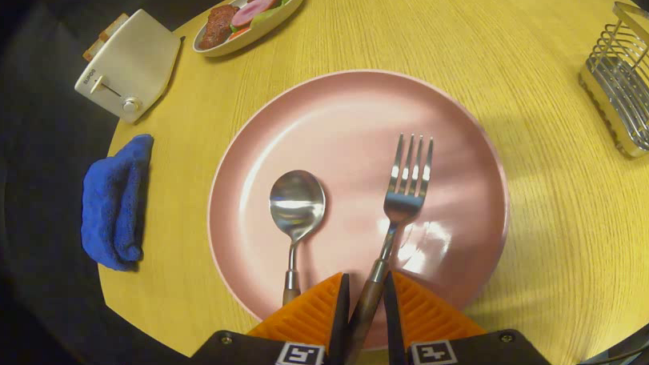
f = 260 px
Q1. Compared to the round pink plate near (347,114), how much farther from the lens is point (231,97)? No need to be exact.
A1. Point (231,97) is 8 centimeters farther back.

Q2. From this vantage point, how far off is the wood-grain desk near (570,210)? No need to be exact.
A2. That's 12 centimeters.

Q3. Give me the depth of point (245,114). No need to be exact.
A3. Somewhere near 26 centimeters.

